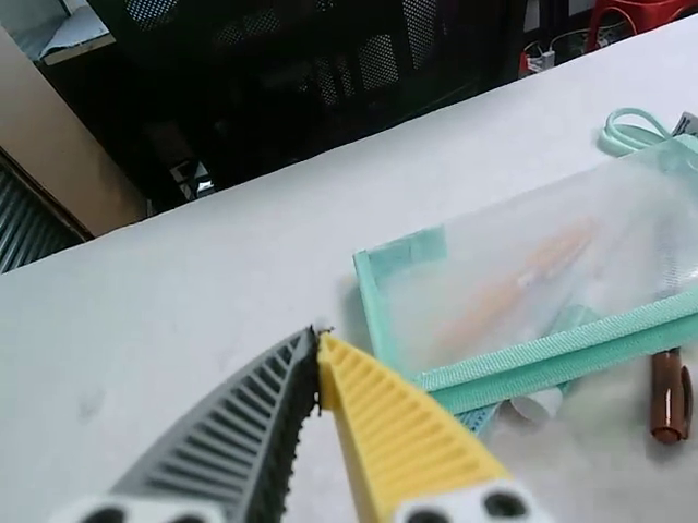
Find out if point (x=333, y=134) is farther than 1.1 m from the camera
no
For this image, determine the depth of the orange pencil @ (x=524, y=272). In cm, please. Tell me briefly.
The camera sees the orange pencil @ (x=524, y=272) at a depth of 29 cm.
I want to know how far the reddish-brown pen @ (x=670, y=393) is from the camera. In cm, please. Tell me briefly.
Measured from the camera, the reddish-brown pen @ (x=670, y=393) is 21 cm away.
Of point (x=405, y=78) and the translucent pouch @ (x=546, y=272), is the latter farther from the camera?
no
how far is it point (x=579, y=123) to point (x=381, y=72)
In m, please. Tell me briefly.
The vector from point (x=579, y=123) to point (x=381, y=72) has a length of 0.28 m.
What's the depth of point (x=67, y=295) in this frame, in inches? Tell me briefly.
From where the picture was taken, point (x=67, y=295) is about 16 in away.
